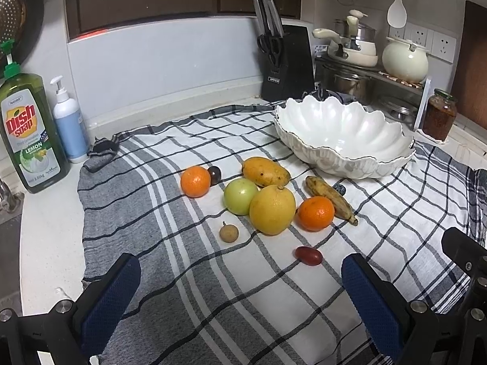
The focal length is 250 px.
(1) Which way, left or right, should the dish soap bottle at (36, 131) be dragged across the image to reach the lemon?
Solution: right
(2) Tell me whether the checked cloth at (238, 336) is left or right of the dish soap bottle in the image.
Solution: right
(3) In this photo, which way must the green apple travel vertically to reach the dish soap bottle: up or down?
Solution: up
